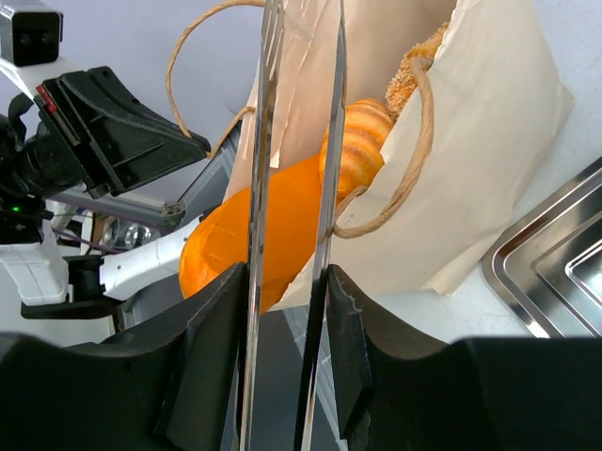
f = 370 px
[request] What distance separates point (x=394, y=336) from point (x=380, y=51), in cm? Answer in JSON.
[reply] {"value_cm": 31.7}
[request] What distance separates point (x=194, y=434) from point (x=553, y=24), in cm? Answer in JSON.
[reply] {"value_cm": 56.3}
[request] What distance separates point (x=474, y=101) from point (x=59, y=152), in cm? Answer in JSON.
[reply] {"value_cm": 31.9}
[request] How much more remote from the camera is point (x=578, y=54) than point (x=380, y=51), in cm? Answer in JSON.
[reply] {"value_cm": 8.2}
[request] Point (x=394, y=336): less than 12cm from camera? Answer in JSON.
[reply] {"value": true}
